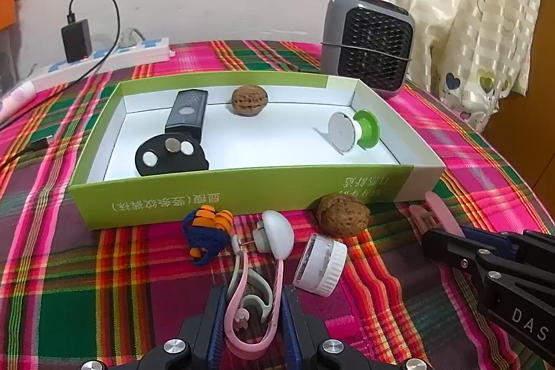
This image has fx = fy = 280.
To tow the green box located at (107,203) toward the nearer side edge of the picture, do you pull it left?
Yes
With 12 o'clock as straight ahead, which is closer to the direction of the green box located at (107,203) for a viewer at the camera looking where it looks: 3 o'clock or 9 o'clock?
9 o'clock
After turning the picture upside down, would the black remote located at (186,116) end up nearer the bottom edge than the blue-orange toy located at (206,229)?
Yes
